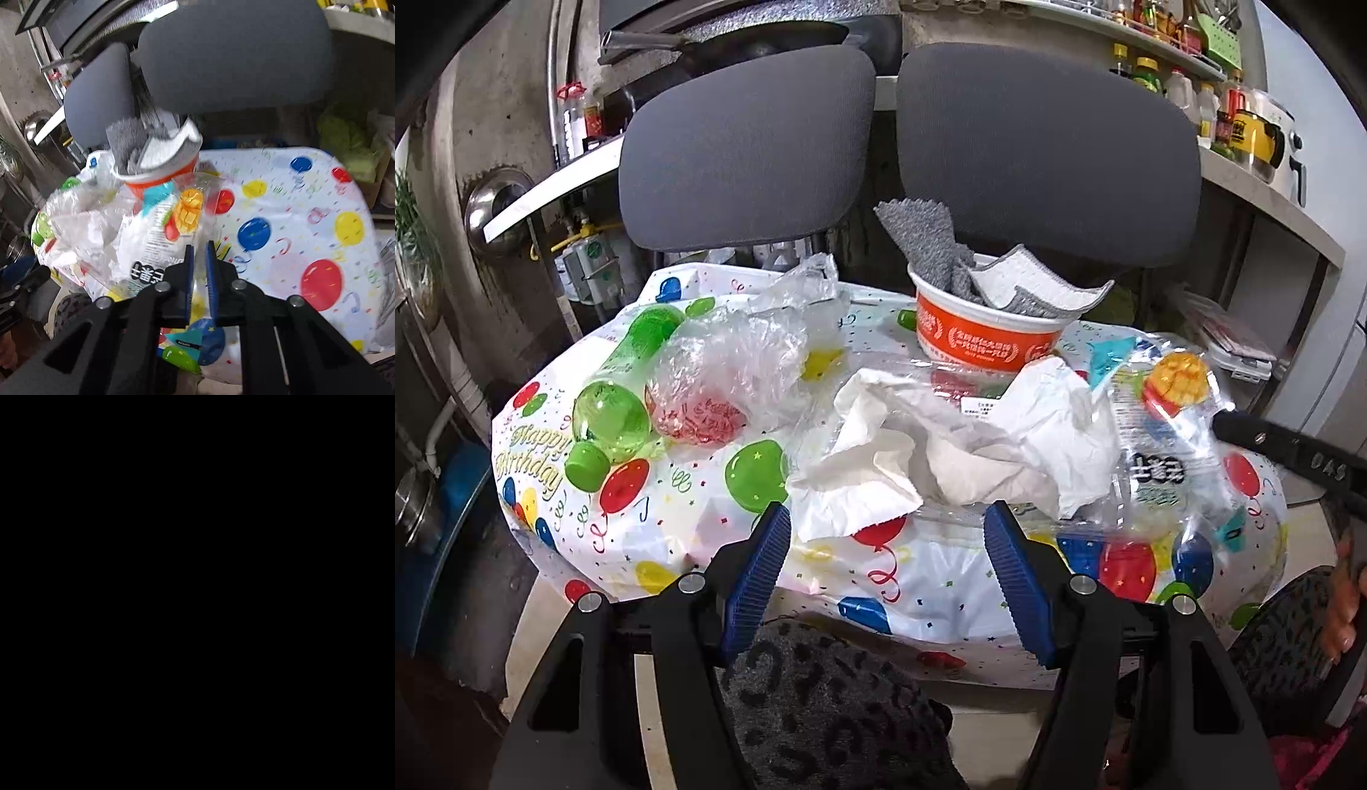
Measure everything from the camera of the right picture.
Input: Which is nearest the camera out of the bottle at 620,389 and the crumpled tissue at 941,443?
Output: The crumpled tissue.
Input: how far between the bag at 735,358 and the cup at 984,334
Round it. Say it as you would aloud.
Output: Seventeen centimetres.
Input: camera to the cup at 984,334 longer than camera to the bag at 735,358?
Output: Yes.
